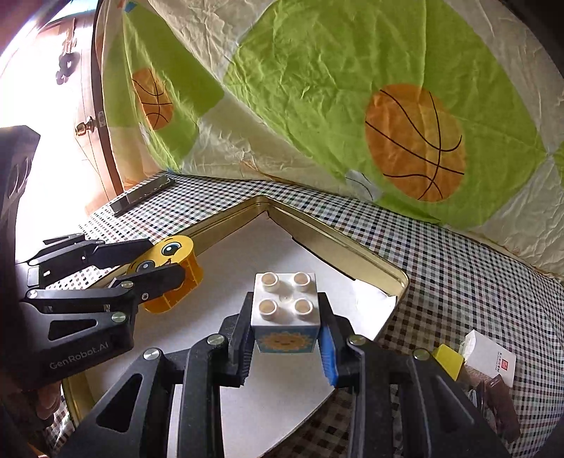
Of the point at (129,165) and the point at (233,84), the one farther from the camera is the point at (129,165).
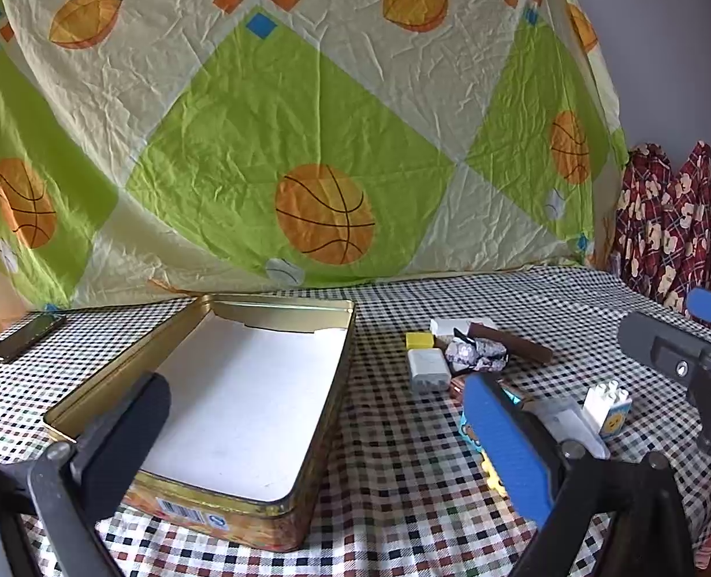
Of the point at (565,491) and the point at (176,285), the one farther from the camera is the point at (176,285).
